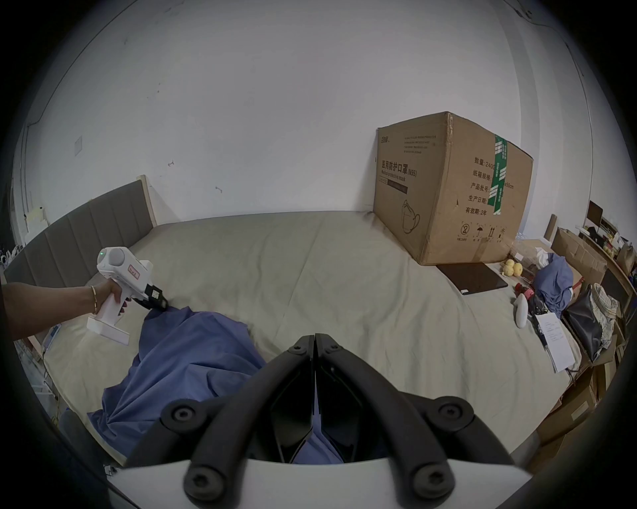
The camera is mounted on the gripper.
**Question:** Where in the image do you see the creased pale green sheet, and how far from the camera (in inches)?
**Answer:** column 345, row 274, 21 inches

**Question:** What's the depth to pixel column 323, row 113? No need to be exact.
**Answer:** Estimated at 32 inches.

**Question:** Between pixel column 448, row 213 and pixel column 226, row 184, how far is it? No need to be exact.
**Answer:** ~43 inches

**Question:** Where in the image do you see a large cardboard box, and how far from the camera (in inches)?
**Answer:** column 449, row 185, 18 inches

